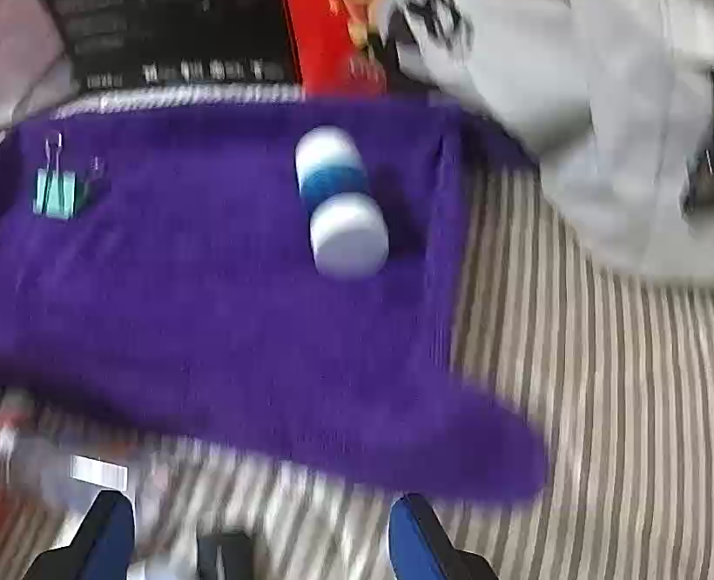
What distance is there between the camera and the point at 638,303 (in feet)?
0.840

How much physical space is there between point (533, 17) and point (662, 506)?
0.722 feet

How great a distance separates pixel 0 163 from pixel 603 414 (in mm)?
421

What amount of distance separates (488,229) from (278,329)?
0.128 meters

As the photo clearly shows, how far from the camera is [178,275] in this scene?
0.899 ft

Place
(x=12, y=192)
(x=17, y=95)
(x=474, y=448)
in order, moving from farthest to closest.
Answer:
1. (x=17, y=95)
2. (x=12, y=192)
3. (x=474, y=448)

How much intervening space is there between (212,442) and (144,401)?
0.033m

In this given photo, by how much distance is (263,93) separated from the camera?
0.400 meters

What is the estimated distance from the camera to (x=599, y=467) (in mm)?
201

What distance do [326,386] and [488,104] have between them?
152 millimetres

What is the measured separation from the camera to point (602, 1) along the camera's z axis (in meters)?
0.181

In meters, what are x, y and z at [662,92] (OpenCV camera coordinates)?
(0.128, -0.084, 0.186)

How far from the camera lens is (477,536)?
0.186 meters

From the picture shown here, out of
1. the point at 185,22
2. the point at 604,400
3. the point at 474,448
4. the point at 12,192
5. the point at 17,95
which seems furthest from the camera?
the point at 17,95

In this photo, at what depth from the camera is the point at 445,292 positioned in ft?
0.718

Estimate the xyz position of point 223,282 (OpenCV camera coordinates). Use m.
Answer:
(-0.068, -0.004, 0.268)

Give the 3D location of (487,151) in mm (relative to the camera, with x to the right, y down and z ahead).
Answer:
(79, -83, 308)

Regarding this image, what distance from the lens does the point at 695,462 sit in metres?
0.198

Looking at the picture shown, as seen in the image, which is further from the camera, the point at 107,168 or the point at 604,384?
the point at 107,168

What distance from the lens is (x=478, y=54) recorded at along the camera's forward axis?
0.235 metres

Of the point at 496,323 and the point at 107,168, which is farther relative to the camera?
the point at 107,168

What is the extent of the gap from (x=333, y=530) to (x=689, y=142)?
0.720 ft

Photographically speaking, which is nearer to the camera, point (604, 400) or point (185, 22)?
point (604, 400)
